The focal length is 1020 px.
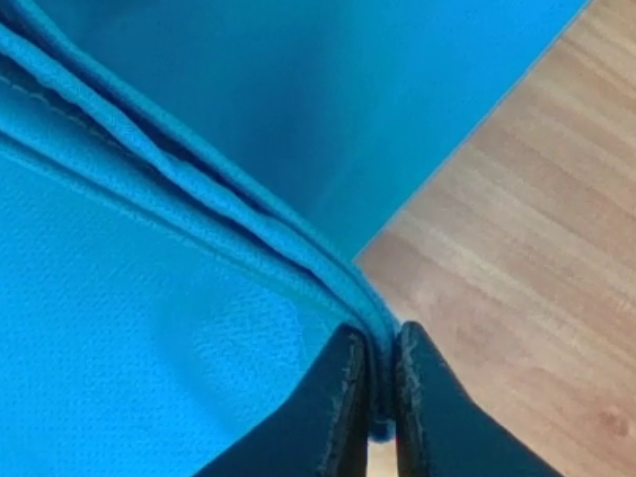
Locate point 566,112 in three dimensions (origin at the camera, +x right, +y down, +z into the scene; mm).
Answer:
(62, -31, 246)

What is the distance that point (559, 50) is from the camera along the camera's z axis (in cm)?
24.3

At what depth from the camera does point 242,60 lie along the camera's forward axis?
0.235 meters

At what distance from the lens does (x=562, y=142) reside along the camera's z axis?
0.247m

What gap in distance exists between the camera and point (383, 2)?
0.232 metres

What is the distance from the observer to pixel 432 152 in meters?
0.241

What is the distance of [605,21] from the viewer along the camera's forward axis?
0.242 m

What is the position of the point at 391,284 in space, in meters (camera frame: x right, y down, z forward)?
(0.019, 0.011, 0.252)

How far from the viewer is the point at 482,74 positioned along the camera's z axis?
0.779ft

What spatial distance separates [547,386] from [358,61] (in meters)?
0.096

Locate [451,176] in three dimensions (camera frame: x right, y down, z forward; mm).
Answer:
(33, -15, 248)

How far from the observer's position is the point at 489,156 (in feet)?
0.810

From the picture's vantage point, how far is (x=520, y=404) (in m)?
0.259
